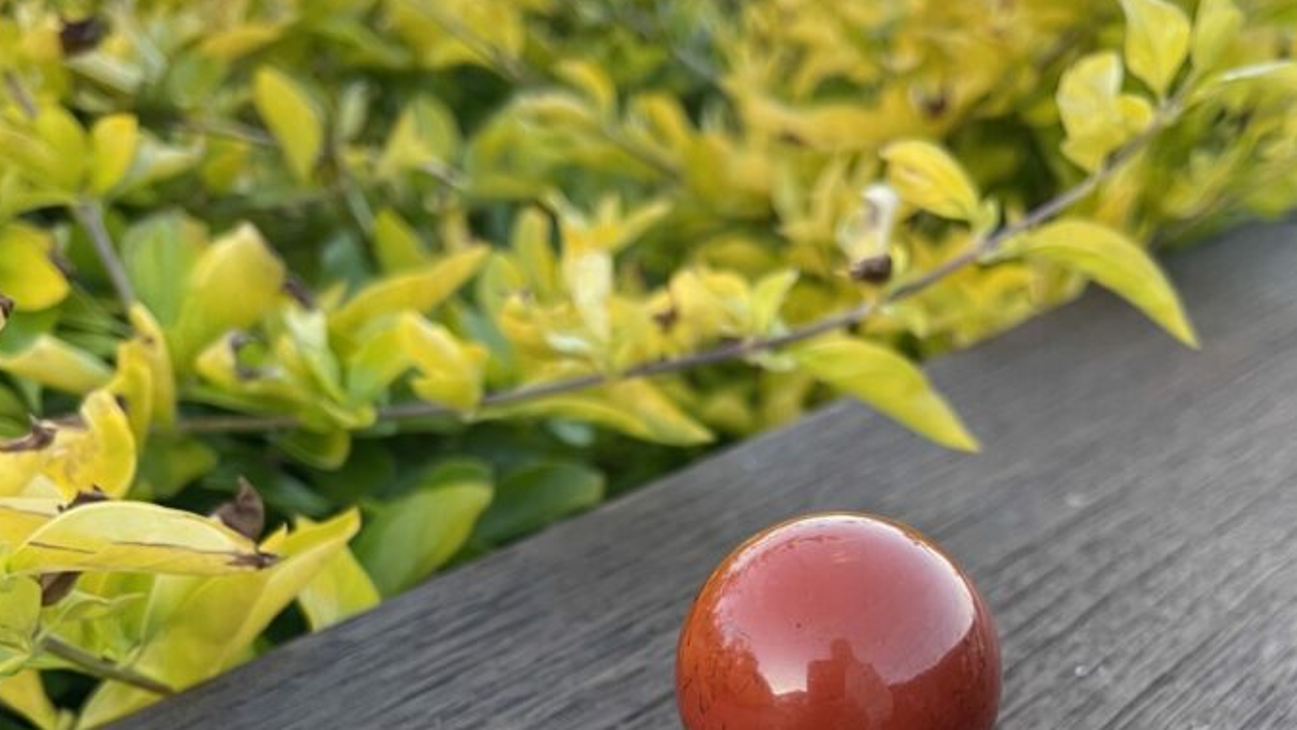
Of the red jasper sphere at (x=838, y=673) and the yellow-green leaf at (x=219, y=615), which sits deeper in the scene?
the yellow-green leaf

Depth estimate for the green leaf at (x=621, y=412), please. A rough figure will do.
around 14 in

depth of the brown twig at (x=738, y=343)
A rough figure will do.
around 14 in

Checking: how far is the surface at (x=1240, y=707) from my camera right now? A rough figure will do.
around 13 in

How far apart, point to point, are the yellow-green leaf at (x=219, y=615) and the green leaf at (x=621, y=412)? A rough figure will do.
around 3 in

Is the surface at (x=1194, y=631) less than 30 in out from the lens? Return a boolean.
true

